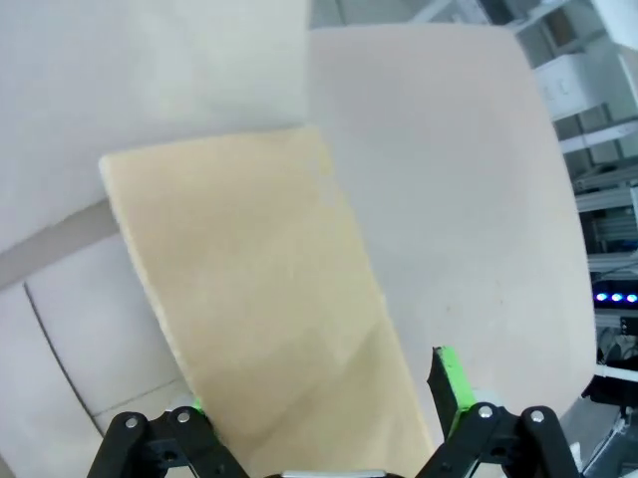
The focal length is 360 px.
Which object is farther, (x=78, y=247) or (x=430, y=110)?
(x=430, y=110)

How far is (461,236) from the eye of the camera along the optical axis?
353 mm

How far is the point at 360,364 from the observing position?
7.02 inches

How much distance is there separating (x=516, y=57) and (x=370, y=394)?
1.555 ft

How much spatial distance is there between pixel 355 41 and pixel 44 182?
302 mm

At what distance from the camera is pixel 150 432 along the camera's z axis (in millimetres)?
84

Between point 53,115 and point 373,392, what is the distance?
7.81 inches

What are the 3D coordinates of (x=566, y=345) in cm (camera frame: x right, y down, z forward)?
(35.2, 14.2, 42.9)

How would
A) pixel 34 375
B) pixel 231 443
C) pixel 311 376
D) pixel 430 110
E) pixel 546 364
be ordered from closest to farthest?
pixel 231 443 < pixel 311 376 < pixel 34 375 < pixel 430 110 < pixel 546 364

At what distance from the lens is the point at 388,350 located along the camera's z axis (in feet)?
0.645

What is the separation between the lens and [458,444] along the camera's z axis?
0.267 feet

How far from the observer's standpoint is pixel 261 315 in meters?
0.143

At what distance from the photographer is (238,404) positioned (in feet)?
0.417

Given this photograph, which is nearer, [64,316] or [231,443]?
[231,443]

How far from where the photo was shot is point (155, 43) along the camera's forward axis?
0.111 m

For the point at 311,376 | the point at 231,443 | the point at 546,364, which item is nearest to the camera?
the point at 231,443

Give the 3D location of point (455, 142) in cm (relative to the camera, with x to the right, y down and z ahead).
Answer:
(13.8, -11.0, 35.3)

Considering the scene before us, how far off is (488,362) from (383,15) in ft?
4.492

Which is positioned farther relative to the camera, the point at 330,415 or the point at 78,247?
the point at 78,247

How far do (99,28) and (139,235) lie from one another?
7.8 cm

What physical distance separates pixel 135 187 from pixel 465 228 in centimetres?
32.1

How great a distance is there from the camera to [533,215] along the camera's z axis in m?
0.398

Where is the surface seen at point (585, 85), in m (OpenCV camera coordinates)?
(1.184, -0.733, 1.211)
